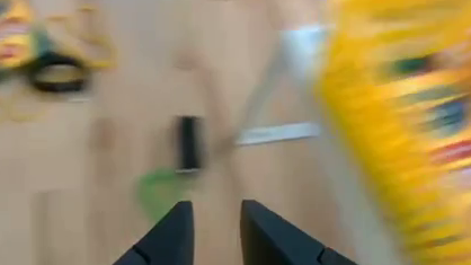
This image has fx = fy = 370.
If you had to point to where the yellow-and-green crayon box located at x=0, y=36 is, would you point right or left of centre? Left
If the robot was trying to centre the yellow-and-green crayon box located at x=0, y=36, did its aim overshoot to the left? No
